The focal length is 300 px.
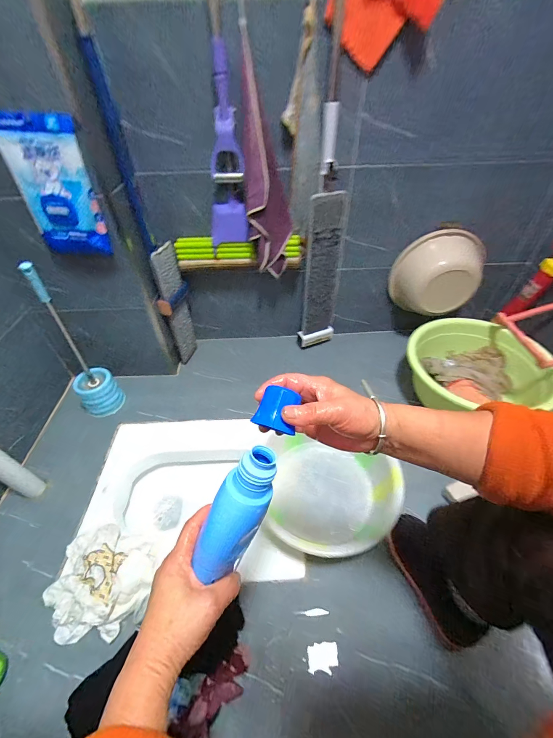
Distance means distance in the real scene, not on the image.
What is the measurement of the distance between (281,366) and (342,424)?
91.3 centimetres

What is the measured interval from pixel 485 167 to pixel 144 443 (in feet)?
4.239

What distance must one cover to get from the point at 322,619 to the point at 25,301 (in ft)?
3.631

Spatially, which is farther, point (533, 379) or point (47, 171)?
point (533, 379)

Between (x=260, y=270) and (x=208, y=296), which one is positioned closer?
(x=260, y=270)

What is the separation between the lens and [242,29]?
65.8 cm

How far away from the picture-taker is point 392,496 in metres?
0.742

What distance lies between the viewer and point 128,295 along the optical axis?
0.896m

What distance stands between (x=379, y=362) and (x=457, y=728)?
1.007 meters

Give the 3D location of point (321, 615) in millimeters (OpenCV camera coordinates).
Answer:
(92, 510, 620)

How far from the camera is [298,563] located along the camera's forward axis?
68.8cm

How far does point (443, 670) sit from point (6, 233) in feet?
4.366

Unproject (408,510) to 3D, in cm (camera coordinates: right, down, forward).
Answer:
(31.4, 33.7, 71.6)

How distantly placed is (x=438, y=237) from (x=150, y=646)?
1.133 metres

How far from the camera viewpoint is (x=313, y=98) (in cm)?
70.5

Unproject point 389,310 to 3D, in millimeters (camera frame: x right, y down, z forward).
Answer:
(448, -233, 1201)

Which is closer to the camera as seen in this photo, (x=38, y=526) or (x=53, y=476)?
(x=38, y=526)

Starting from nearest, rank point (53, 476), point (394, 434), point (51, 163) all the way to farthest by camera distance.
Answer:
1. point (394, 434)
2. point (51, 163)
3. point (53, 476)

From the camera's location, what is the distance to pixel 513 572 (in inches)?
18.43

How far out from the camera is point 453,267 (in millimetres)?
943

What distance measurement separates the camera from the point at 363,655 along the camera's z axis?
22.75 inches

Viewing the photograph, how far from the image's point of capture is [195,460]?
903 mm

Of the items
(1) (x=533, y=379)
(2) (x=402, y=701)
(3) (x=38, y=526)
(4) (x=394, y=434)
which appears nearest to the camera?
(4) (x=394, y=434)
